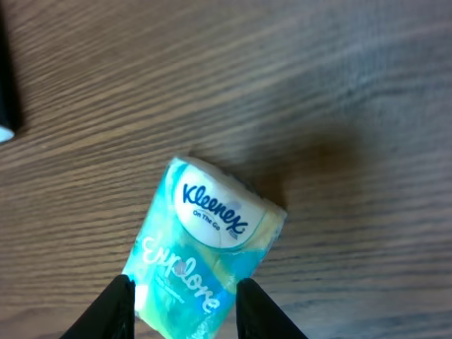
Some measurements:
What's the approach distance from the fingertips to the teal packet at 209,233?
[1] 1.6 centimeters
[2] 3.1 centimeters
2
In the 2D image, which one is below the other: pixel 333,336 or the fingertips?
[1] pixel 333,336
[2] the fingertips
1
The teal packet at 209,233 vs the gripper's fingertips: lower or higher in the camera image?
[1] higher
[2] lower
1
